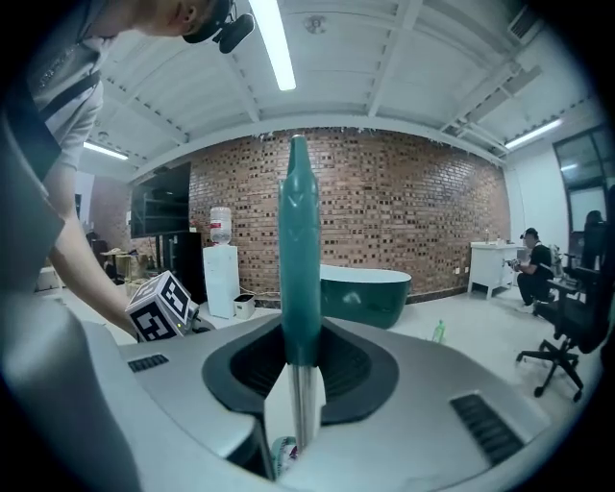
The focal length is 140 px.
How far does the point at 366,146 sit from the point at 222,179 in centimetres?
199.2

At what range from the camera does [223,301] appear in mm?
1441

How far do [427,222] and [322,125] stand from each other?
1.90m

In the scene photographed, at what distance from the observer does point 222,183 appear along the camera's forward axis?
1.78 metres

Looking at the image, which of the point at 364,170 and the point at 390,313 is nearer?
the point at 390,313

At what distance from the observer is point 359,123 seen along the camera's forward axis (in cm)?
157.7

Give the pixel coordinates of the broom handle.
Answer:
[300, 240]

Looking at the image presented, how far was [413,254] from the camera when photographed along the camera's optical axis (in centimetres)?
160.3

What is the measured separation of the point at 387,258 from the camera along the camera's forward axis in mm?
1639

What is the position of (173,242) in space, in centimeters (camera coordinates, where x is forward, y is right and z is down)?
(139.3, -152.7, -2.5)

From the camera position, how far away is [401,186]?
158.1cm

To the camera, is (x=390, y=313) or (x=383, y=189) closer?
(x=390, y=313)

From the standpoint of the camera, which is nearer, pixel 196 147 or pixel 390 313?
pixel 390 313

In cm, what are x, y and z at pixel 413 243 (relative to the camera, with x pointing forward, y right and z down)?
(159.8, 142.5, -1.4)

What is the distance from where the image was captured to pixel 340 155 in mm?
1631

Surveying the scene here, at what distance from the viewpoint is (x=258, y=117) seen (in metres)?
1.68

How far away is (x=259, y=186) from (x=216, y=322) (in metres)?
1.68

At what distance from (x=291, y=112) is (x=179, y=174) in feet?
5.65
